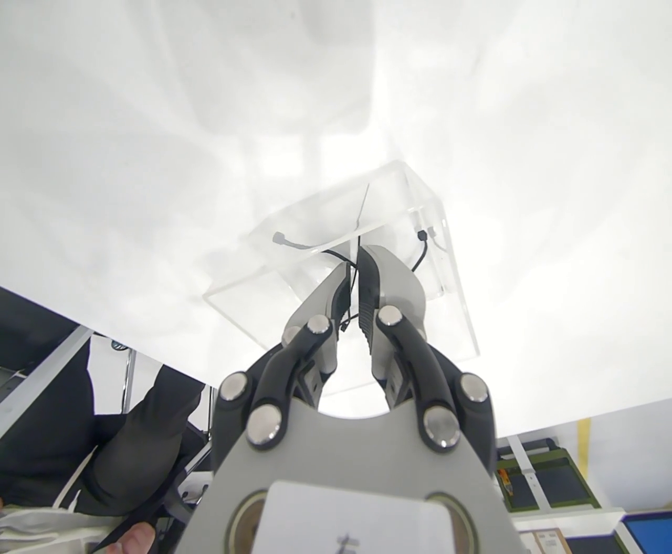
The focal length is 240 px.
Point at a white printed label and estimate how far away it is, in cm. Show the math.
Pixel: (302, 518)
Endpoints: (261, 517), (450, 517)
Apparent span = 450 - 261 = 189 px
Actual span ≈ 3.6 cm
Depth = focal length × actual span / apparent span = 240 × 3.6 / 189 = 4.6 cm
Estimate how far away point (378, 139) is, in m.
0.097
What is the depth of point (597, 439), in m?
2.098
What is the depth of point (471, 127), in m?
0.095
